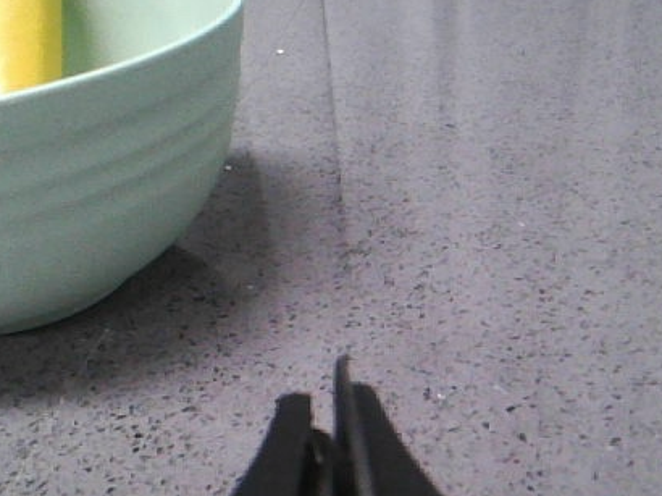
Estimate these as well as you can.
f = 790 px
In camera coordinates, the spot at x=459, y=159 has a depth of 381 mm.
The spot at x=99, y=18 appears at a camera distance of 354 mm.
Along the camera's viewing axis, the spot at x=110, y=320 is 282 mm out.
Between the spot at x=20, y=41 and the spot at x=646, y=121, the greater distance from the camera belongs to the spot at x=646, y=121.
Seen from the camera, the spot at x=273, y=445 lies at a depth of 95 mm.
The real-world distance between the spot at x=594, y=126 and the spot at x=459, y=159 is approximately 75 mm.
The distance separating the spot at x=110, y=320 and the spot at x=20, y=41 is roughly 119 mm.
